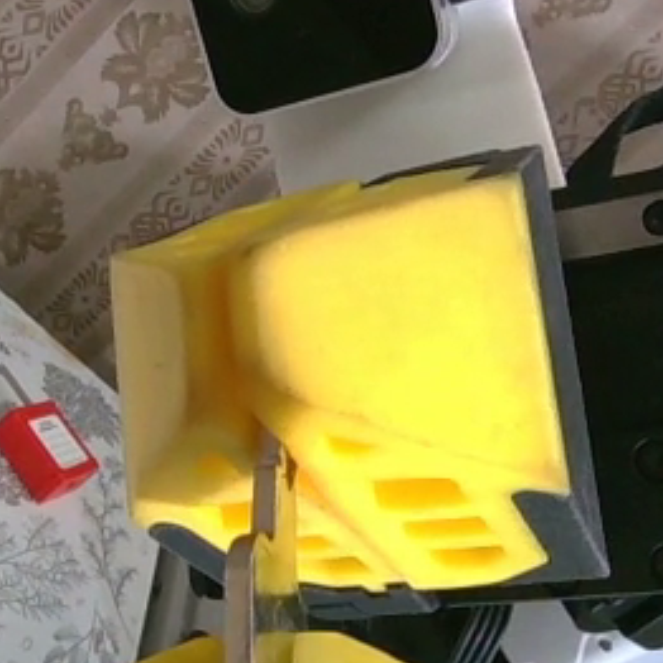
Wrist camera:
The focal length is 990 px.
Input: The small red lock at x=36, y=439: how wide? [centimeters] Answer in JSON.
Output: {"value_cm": 5}
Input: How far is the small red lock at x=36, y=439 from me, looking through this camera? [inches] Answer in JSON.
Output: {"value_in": 19}
